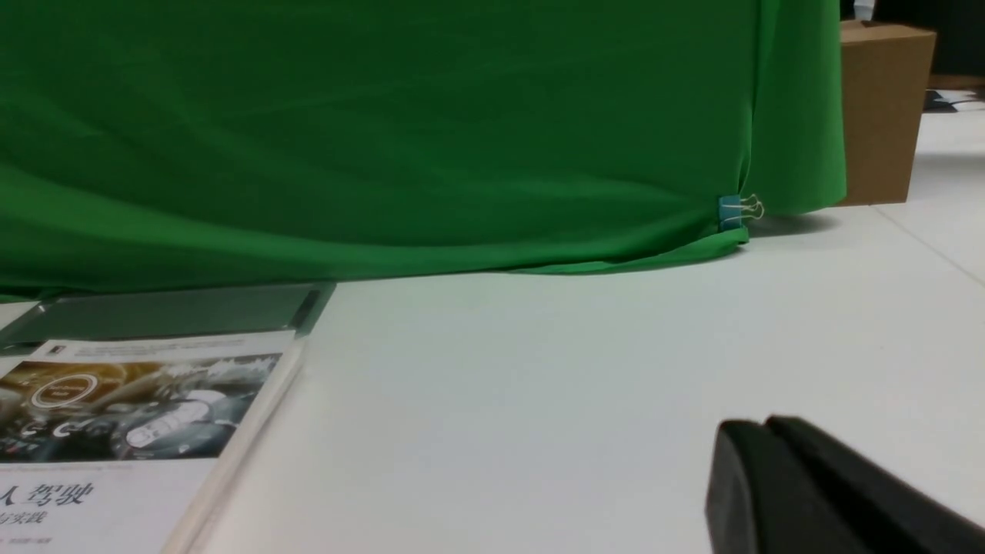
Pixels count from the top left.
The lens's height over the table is 258 mm.
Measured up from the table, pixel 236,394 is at 27 mm.
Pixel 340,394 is 0 mm above the table.
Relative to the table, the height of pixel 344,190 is 82 mm.
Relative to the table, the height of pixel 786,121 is 111 mm.
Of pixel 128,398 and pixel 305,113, pixel 128,398 is lower.
